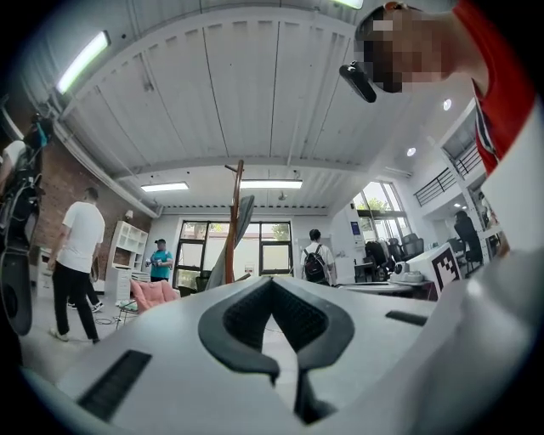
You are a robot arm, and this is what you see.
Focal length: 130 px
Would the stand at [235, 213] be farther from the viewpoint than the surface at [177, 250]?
Nope.
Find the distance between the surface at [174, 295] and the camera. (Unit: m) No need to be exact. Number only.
1.2
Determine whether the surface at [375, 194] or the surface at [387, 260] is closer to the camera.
surface at [387, 260]
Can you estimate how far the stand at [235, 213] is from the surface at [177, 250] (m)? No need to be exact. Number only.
4.2
